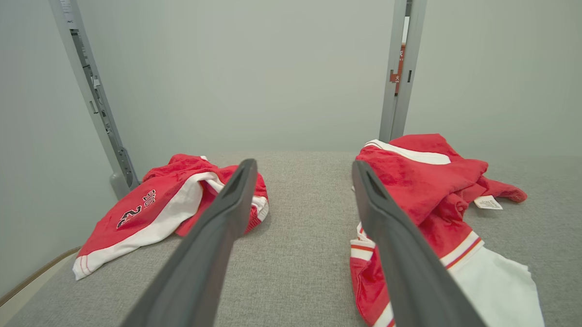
### Between the surface at (142, 203) and the small orange-red sign seen at (396, 76), how far is it (cm)? Digits only.
70.9

### Can you tell me whether the surface at (525, 150) or the surface at (494, 7) is closer to the camera?
surface at (494, 7)

### Please tell me the depth of the small orange-red sign seen at (396, 76) as seen from the camera. [cm] Digits only.
68.9

### Depth reading at the grey post seen at (396, 109) (cm)? Digits only.
73.5

### Is the surface at (318, 64) more distant from the camera than 30 cm?
Yes

### Between the surface at (318, 64) and the grey post seen at (396, 109), what's the distance (cm)? Digits only.
28.4

